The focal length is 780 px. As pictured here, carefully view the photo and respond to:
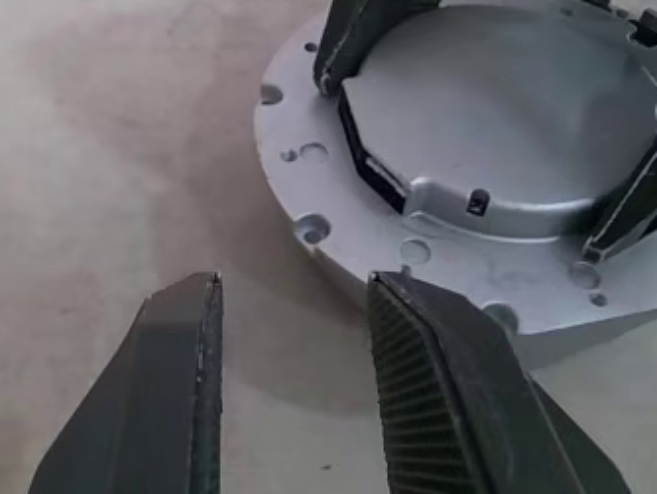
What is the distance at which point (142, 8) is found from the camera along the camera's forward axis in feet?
0.767

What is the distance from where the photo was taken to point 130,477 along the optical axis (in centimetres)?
6.2

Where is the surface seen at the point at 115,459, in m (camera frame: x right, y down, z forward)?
(-0.018, 0.018, 0.063)

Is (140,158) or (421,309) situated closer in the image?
(421,309)

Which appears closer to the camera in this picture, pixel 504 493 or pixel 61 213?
pixel 504 493

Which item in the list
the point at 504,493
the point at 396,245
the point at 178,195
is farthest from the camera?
the point at 178,195

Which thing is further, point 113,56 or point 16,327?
point 113,56

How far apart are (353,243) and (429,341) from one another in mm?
73

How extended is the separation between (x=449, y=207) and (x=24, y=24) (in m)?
0.147

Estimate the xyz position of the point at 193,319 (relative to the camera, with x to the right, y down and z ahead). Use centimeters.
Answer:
(-1.4, 0.7, 7.9)

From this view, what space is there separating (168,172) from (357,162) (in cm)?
6.4

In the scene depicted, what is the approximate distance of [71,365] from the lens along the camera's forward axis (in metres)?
0.166

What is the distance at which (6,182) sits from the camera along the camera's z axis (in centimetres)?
19.0

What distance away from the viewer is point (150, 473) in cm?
6.2

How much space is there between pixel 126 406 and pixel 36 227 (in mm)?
130

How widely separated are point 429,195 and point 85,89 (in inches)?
4.43

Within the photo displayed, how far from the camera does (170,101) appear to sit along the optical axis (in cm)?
21.4

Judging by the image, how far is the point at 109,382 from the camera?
0.229ft

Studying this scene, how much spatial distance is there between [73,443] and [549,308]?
98mm

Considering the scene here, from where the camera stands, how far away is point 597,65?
167 mm

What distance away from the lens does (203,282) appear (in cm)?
9.0

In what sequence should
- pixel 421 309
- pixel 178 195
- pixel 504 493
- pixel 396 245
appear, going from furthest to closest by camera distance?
pixel 178 195 > pixel 396 245 > pixel 421 309 > pixel 504 493

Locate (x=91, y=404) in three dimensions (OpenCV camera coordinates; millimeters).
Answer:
(-21, 14, 68)
